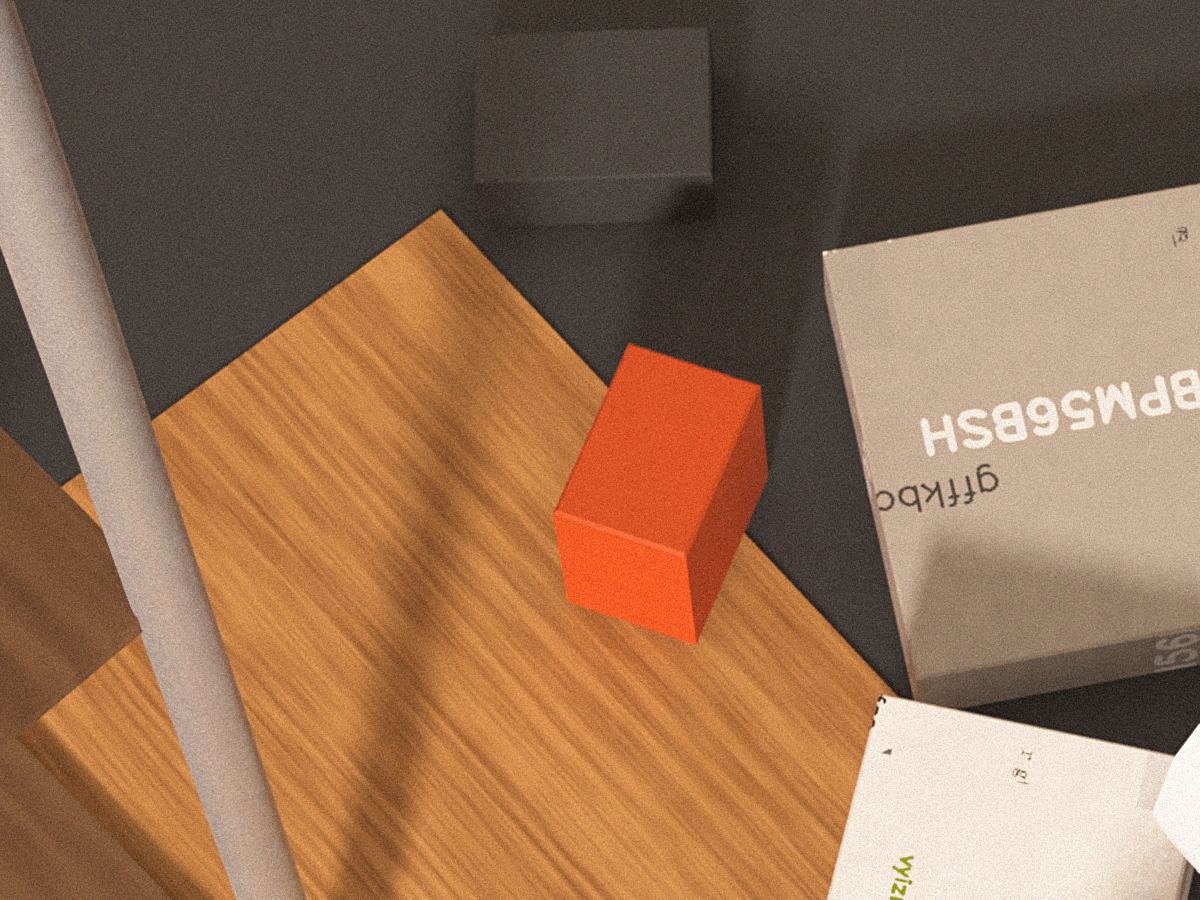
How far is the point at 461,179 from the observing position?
4.838ft

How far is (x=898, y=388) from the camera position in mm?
1403

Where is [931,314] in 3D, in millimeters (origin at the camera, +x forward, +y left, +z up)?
(1413, -96, 39)

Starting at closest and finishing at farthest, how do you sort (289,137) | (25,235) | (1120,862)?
(25,235)
(1120,862)
(289,137)

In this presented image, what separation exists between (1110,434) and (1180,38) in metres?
0.152

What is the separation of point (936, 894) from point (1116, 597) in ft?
0.391

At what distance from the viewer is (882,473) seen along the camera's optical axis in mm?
1391

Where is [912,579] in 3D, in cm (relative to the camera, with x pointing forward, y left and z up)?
(137.6, -8.8, -3.6)

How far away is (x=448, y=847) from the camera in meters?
1.376

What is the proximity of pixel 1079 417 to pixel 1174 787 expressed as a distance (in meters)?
0.508

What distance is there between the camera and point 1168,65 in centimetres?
147.6

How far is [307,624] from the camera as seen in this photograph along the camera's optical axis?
1.410 m

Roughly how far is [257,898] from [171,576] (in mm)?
183

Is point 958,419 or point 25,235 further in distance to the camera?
point 958,419

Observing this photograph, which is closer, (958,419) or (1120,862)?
(1120,862)

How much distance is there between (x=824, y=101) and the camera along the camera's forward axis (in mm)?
1478

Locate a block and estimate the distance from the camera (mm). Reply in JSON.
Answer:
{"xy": [662, 493], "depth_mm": 1355}

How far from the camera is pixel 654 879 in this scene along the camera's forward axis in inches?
53.82
